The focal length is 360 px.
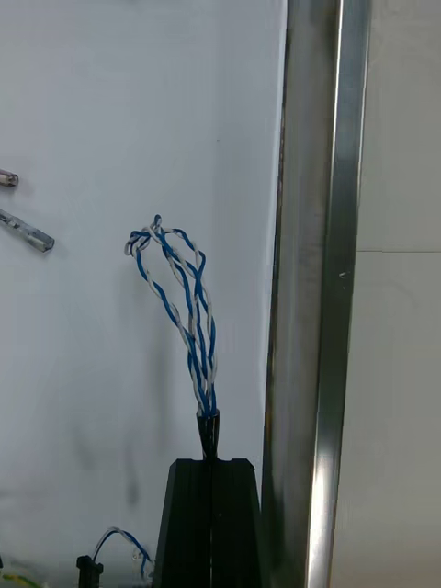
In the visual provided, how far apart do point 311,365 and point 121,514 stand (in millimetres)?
110

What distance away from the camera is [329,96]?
12.3 cm

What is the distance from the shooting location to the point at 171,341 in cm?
15.4

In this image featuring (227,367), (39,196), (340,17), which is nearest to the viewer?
(340,17)

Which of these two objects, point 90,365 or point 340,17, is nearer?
point 340,17

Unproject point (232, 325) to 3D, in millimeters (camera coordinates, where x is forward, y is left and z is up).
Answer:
(157, -9, -14)

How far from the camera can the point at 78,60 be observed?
0.133 meters

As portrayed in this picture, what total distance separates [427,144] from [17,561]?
10.13 inches

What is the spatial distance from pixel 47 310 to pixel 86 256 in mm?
27

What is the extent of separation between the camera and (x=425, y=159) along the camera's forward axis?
15.7cm

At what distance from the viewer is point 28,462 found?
0.153 metres

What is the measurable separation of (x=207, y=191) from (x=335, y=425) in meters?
0.103

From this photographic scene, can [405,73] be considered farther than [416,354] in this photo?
No

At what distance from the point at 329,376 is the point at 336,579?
13.2 centimetres

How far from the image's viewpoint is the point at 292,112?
0.143 meters

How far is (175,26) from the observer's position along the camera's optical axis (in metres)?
0.135

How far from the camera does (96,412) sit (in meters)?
0.154

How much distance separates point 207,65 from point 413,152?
9.5 centimetres

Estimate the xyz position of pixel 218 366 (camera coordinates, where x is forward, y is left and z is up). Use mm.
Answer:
(159, -2, -32)

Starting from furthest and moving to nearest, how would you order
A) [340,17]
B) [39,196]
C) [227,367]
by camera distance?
[227,367] → [39,196] → [340,17]

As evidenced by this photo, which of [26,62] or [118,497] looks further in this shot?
[118,497]

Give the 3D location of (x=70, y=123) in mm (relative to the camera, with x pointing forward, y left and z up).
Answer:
(136, 54, 64)

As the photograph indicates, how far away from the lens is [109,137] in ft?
0.453
